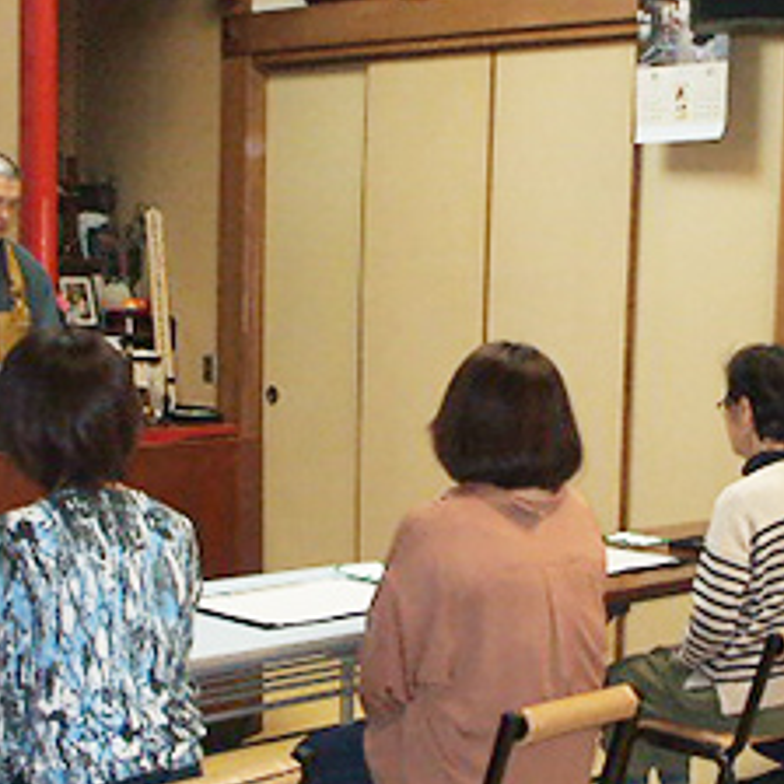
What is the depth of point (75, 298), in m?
6.191
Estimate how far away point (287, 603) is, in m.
3.409
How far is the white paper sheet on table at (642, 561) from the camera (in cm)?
393.3
